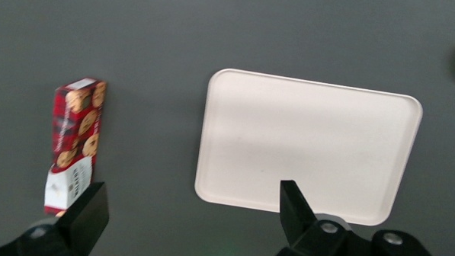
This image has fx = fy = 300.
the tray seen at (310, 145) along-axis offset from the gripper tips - 36.8 cm
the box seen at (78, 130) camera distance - 49.2 cm
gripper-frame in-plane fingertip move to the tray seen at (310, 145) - 19.4 cm to the right; 11.6 cm down
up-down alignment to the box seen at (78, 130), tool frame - 7.3 cm down
